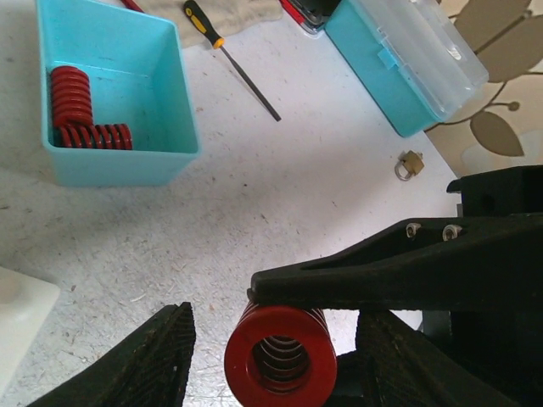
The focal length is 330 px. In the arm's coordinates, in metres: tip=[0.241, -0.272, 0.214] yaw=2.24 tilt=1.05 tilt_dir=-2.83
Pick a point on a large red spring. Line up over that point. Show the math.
Large red spring: pixel (280, 355)
Spot straight below the gripper: (279, 323)
Offset right in the image: about 0.002 m
Offset up in the image: about -0.008 m
Image right, in the arm's axes = (cos(yaw), sin(yaw)) = (cos(2.24), sin(2.24)) = (-0.620, 0.784)
Image up, in the arm's axes = (-sin(yaw), cos(yaw)) = (-0.784, -0.620)
Move = offset right * image right + offset up * image up = 0.002 * (-0.620, 0.784) + (-0.008) * (-0.784, -0.620) = (0.005, 0.007) m
Goal = tip + move = (0.241, -0.272) + (0.005, 0.007) = (0.246, -0.265) m
Length of the move = sqrt(0.005^2 + 0.007^2) = 0.009 m
Lined up already (within 0.02 m)? 0.009 < 0.02, so yes
